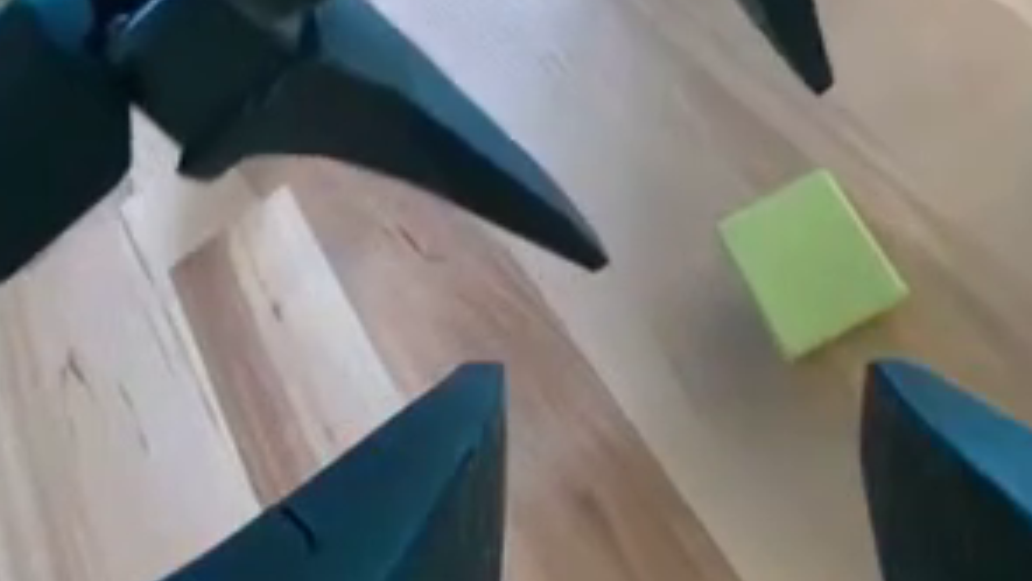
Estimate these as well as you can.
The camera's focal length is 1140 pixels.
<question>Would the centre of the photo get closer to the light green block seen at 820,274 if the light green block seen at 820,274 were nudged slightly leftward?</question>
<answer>yes</answer>
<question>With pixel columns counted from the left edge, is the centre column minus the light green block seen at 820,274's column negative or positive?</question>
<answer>negative</answer>
